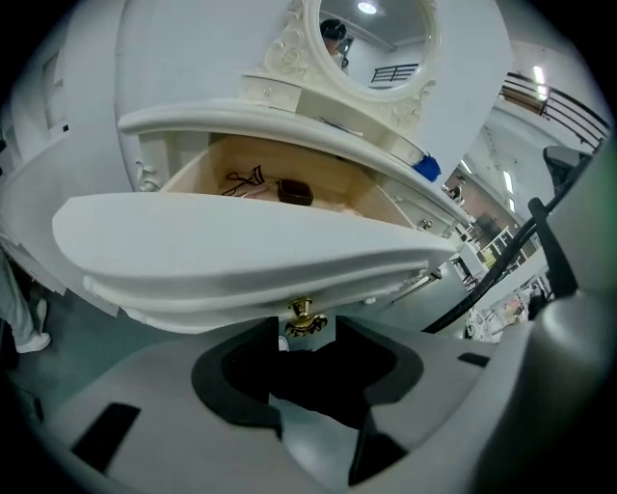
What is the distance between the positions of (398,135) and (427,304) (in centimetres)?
138.5

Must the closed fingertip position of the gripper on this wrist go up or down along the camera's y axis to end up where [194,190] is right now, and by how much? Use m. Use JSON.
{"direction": "up", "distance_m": 0.123}

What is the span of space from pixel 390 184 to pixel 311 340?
2.357 feet

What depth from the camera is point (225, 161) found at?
230 millimetres

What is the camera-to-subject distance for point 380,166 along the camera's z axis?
22.4 cm

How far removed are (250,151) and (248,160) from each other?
0.057 ft

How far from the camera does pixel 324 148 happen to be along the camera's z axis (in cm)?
18.6

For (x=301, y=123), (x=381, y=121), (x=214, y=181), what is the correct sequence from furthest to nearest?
(x=381, y=121) → (x=214, y=181) → (x=301, y=123)

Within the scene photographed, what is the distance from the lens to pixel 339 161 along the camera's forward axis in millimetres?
279

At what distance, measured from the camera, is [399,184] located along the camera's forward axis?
0.273 meters

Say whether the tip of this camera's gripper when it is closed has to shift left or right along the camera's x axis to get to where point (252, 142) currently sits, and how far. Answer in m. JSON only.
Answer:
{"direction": "left", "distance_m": 0.108}

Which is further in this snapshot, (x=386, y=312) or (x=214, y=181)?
(x=386, y=312)

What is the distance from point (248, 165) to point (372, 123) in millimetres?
462

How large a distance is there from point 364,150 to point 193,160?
0.791 feet

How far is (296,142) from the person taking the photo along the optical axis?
171 mm

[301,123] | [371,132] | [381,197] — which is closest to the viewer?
[301,123]

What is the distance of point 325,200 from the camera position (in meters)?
0.309

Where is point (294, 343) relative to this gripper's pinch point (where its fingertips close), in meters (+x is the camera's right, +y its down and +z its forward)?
(-0.070, 0.402, 0.509)

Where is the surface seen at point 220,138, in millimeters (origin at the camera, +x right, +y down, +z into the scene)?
(-144, -180, 187)

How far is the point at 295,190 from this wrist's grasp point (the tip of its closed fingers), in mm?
229

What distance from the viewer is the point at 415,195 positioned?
0.967 feet

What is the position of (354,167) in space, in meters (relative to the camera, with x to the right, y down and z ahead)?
(0.104, -0.177, 0.292)

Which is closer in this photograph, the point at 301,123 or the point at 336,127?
the point at 301,123

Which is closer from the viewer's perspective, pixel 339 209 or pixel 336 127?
pixel 339 209

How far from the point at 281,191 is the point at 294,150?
0.087 meters

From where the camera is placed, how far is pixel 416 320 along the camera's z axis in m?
0.958

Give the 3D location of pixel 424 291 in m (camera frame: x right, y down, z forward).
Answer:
(1.107, 0.422, 1.132)
